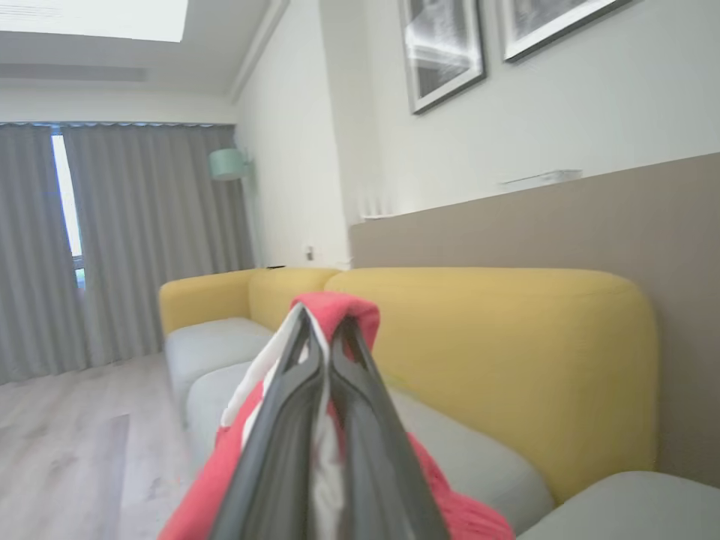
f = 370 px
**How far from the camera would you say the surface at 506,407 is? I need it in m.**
0.816m

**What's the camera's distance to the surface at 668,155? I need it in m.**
1.023m

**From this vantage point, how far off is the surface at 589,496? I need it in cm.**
59.8cm

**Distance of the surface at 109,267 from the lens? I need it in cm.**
296.8cm

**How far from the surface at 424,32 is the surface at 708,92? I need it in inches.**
43.6in

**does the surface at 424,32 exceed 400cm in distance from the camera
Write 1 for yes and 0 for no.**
0

